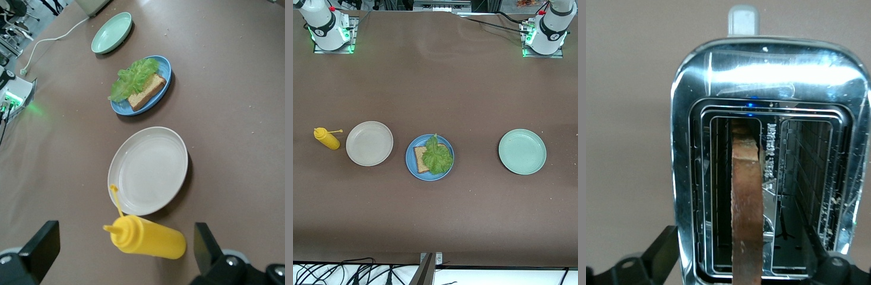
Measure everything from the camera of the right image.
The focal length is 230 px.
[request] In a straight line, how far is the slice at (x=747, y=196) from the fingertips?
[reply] 1.8 in.
